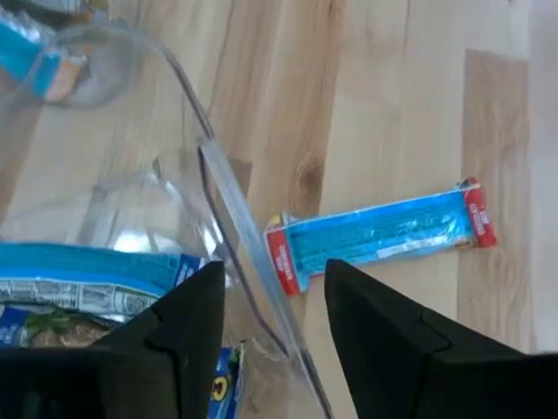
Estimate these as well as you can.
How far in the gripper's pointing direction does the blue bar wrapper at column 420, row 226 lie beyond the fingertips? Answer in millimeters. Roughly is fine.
99 mm

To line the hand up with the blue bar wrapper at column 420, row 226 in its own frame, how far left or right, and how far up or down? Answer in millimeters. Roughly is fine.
89 mm right, then 23 mm down

